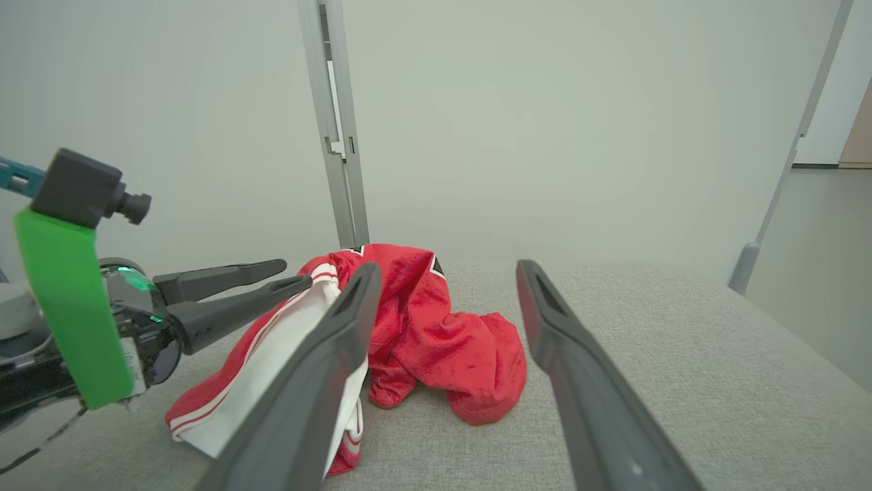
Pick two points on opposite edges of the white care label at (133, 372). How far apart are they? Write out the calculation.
Real size ≈ 2.9 cm
Endpoints: (129, 337), (137, 394)
Size in the image = √((137 − 129)² + (394 − 337)²) = 58 px
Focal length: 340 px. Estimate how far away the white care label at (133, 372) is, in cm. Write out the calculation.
Distance = focal length × real size / size in the image = 340 × 2.9 / 58 = 17.0 cm
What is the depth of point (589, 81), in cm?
65.6
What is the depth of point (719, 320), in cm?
35.2
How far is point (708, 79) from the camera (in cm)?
64.8
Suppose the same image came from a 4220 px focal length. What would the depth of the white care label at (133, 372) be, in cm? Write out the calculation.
Distance = focal length × real size / size in the image = 4220 × 2.9 / 58 = 211.0 cm
